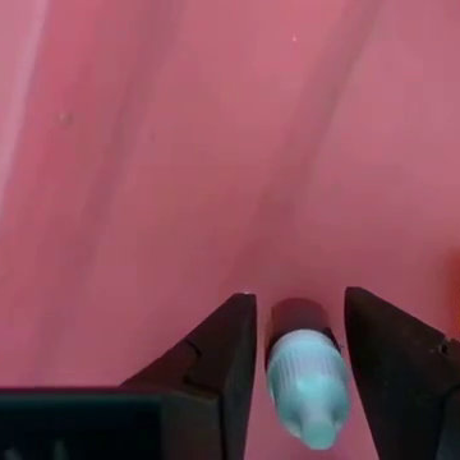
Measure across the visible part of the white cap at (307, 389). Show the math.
Real size ≈ 1.7 cm
Edge pixels: (270, 391), (347, 388)
Size in pixels = sqrt((347 - 270)^2 + (391 - 388)^2) = 77 px
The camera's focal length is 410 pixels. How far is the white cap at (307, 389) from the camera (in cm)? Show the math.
Depth = focal length * real size / size in pixels = 410 * 1.7 / 77 = 9.1 cm
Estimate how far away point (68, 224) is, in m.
0.108
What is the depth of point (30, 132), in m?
0.104
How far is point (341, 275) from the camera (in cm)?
10.8
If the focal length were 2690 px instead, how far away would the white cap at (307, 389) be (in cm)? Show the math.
Depth = focal length * real size / size in pixels = 2690 * 1.7 / 77 = 59.4 cm
